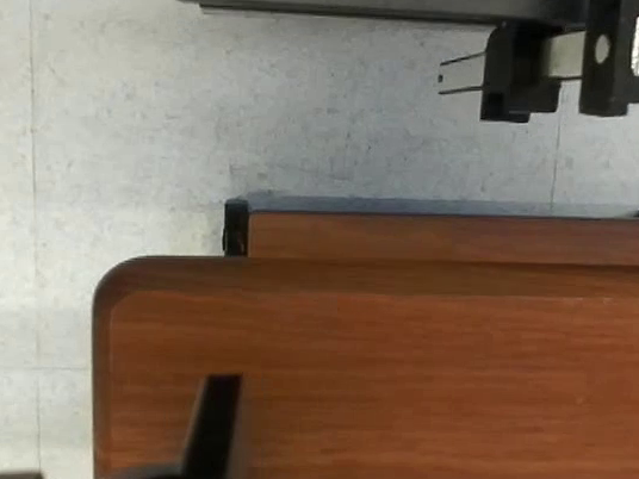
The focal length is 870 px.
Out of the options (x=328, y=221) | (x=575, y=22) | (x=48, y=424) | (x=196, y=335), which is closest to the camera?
(x=196, y=335)

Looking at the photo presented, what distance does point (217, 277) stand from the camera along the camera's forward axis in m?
0.28

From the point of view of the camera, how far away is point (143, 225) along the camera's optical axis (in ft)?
3.35

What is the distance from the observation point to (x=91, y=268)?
1.03 m

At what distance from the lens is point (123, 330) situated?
0.28 m

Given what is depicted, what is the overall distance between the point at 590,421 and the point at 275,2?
0.18 metres

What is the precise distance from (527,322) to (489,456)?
0.05 m

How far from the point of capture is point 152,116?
99.8 cm

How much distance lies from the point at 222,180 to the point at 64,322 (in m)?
0.26

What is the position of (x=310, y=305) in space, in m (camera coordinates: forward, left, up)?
(0.281, 0.003, -0.022)

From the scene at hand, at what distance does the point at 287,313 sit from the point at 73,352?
82.9cm

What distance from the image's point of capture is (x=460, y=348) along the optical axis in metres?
0.29

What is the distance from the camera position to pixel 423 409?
289mm

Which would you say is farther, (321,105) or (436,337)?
(321,105)

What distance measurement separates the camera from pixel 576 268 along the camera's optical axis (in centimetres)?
29.8

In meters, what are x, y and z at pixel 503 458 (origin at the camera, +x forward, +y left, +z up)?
(0.294, -0.063, -0.075)

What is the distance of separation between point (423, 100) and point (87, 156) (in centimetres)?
38.5

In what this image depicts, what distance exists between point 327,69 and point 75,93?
11.06 inches

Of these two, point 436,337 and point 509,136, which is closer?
point 436,337

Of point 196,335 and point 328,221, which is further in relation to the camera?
point 328,221

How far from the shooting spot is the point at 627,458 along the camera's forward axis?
298 mm

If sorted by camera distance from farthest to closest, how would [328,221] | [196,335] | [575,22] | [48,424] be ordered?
[48,424]
[328,221]
[575,22]
[196,335]

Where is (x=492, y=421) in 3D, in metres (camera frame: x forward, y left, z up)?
(0.292, -0.059, -0.062)
